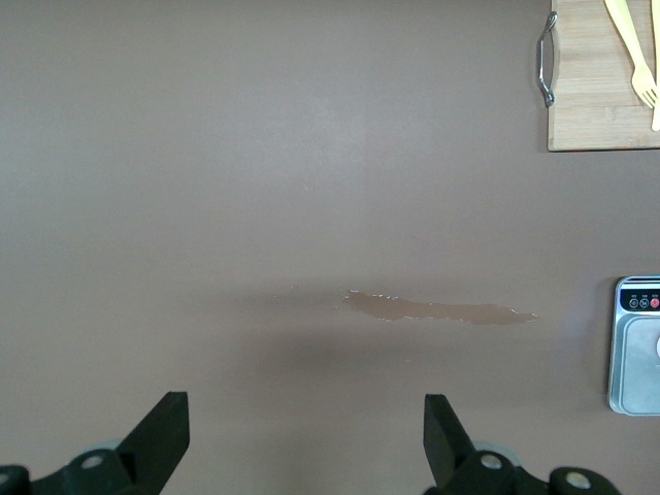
With respect to the gripper tips, the lateral displacement of the thin brownish spill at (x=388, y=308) is 89 millimeters right.
The scene depth at the thin brownish spill is 581 millimeters.
